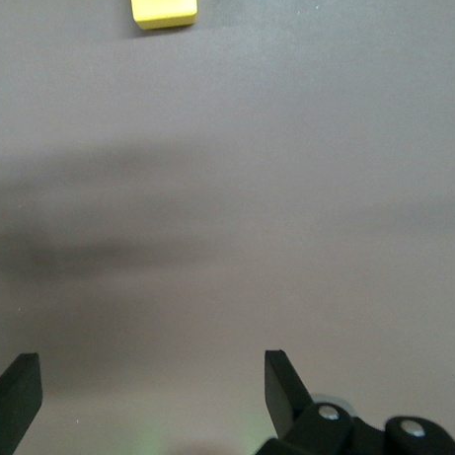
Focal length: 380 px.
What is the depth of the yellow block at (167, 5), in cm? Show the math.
Physical span ≈ 5.0 cm
Edge pixels: (132, 5), (196, 5)
Span in pixels = 196 - 132 = 64 px
Distance from the camera = focal length * physical span / span in pixels = 380 * 5.0 / 64 = 29.7 cm
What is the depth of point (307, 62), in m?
0.340
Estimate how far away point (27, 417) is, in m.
0.136
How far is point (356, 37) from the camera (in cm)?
33.2
